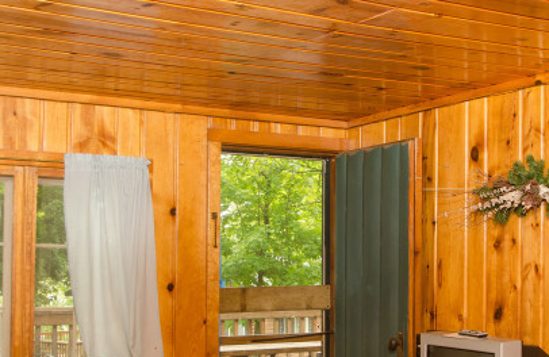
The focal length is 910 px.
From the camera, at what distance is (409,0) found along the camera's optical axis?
2.88 metres

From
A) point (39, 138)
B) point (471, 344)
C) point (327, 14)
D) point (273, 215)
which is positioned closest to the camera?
point (327, 14)

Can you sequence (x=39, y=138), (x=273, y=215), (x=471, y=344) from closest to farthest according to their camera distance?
1. (x=471, y=344)
2. (x=39, y=138)
3. (x=273, y=215)

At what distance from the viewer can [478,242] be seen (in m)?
4.26

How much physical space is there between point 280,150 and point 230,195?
4.37m

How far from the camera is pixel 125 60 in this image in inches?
151

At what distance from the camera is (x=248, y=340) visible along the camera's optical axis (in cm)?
547

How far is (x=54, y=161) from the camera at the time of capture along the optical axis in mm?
4553

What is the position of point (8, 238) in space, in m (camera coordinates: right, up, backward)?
(-1.29, -0.30, -4.53)

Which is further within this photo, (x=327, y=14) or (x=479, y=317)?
(x=479, y=317)

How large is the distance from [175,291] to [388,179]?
4.09 feet

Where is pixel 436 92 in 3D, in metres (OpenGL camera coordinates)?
(0.78, 0.42, -4.39)

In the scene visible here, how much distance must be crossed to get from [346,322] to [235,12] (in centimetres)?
238

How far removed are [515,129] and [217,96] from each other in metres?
1.49

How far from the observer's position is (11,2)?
301cm

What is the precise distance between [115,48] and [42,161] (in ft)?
3.65

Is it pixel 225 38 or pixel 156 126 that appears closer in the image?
pixel 225 38

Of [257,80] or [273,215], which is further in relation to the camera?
[273,215]

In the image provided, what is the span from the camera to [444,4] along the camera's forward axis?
2907 millimetres

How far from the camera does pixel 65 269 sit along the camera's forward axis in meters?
4.61

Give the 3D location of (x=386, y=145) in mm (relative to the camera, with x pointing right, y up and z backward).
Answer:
(579, 172, -4709)

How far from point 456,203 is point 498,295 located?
1.80ft

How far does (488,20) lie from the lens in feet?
10.1
